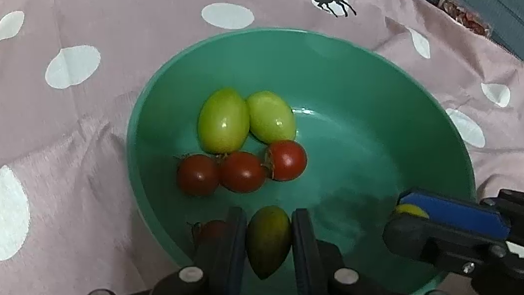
### The green plastic container at (374, 134) is fixed in place; which horizontal direction should the dark red tomato at (286, 158) be shifted to reach it?
[A] right
[B] left
A

### is the dark red tomato at (286, 158) narrow enough for a gripper opening of 1.8 cm?
[A] Yes
[B] No
B

